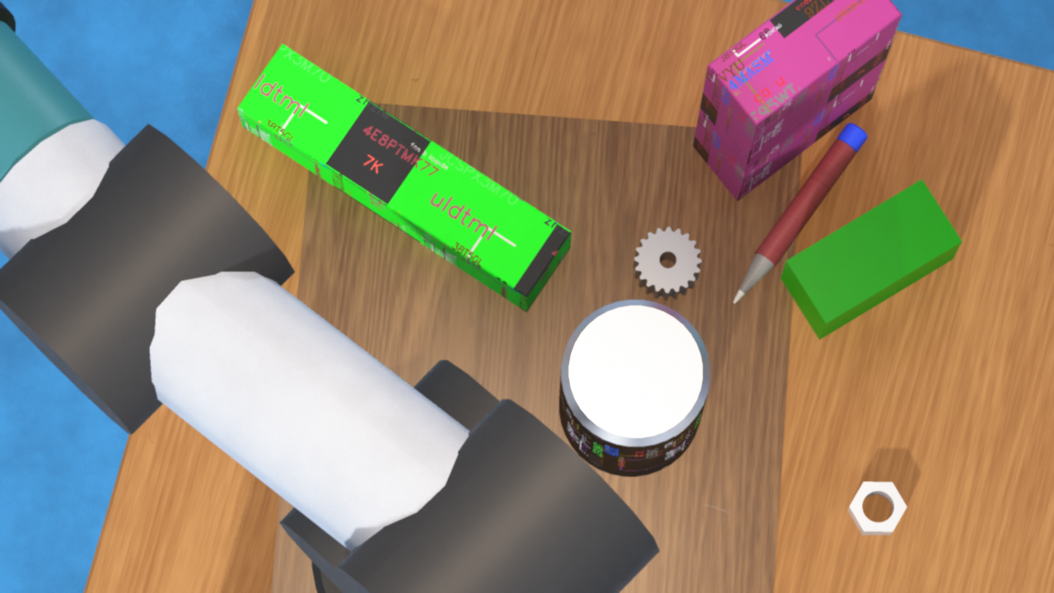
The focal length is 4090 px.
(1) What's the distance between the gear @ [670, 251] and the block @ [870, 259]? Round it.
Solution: 0.1 m
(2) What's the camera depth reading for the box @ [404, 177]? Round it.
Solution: 2.1 m
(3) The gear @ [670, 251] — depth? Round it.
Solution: 2.1 m
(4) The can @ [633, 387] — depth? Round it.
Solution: 2.0 m
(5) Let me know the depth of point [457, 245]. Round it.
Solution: 2.1 m
